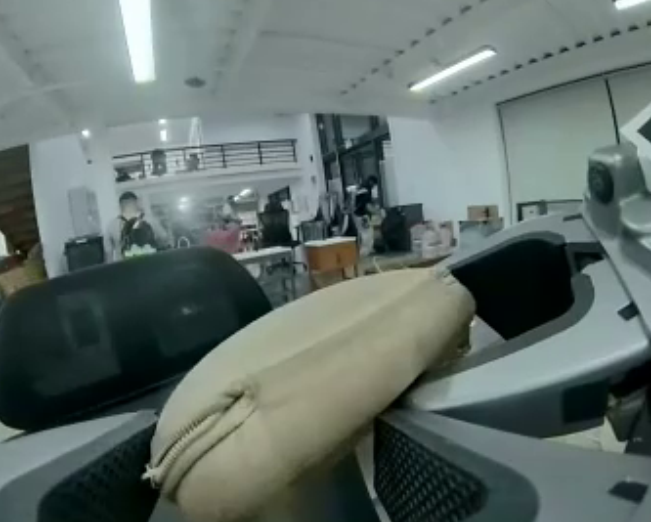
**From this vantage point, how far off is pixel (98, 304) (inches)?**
10.6

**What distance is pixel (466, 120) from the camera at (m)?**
4.594

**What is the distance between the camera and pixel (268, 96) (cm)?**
362.7

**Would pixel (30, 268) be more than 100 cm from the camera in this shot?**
Yep.

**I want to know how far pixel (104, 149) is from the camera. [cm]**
274.4

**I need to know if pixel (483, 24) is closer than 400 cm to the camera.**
Yep.

